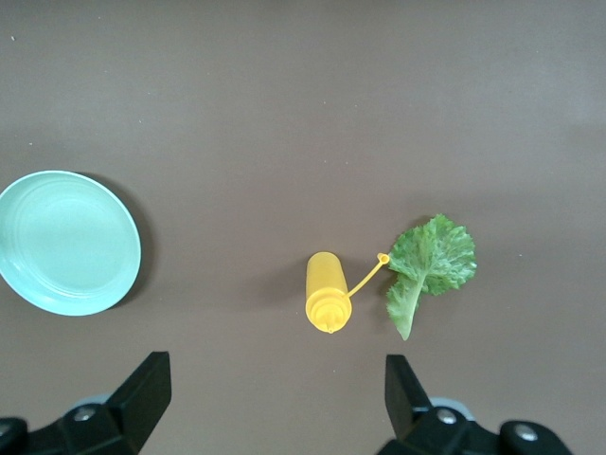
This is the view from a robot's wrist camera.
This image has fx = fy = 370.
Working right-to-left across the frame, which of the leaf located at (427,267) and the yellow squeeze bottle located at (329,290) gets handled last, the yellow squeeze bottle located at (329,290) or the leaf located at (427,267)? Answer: the yellow squeeze bottle
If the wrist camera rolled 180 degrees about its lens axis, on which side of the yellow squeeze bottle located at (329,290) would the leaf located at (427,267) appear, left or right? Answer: left
